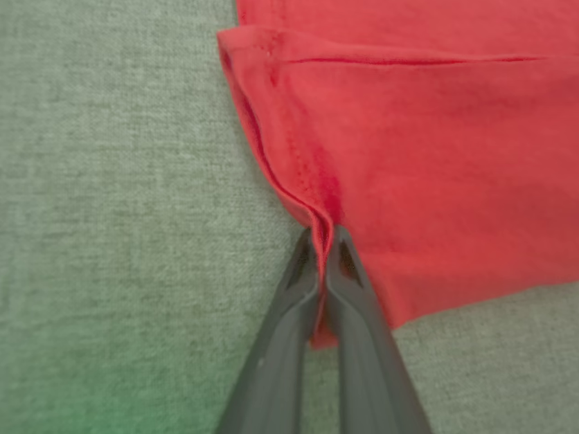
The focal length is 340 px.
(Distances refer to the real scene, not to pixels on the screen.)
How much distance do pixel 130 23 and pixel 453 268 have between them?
0.127 metres

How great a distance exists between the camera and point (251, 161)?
10.3 cm

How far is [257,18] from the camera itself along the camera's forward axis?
118mm

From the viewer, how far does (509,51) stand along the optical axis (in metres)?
0.136

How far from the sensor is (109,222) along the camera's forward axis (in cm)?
9.0

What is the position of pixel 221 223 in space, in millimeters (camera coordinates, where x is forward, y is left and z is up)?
(95, 19, -2)

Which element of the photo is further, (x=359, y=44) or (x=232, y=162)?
(x=359, y=44)

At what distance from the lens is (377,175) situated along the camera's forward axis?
0.108 m

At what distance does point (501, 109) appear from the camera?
0.407 ft

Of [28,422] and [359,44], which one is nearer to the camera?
[28,422]

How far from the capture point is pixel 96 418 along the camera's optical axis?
7.9 centimetres

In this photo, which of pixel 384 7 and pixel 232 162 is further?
pixel 384 7

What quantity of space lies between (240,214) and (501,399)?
0.099 metres

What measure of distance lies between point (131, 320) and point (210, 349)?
0.82 inches

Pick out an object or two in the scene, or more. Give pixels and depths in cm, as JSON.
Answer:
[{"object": "red hem", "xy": [318, 199], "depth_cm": 10.1}]

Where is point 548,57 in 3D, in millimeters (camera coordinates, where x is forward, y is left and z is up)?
(134, -110, 69)

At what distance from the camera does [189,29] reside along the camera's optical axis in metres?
0.112

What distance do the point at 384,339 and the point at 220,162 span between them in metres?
0.066
